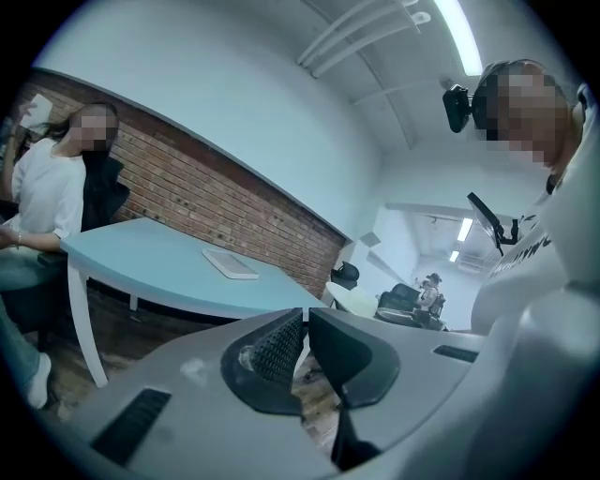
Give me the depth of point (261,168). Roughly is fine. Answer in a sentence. Point (261,168) sits about 103 cm away.
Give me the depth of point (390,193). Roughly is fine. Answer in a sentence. Point (390,193) sits about 185 cm away.
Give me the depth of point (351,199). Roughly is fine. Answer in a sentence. Point (351,199) sits about 175 cm away.
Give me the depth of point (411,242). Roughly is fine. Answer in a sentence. Point (411,242) sits about 391 cm away.
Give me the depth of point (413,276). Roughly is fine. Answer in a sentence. Point (413,276) sits about 507 cm away.
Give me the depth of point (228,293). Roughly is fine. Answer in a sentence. Point (228,293) sits about 48 cm away.
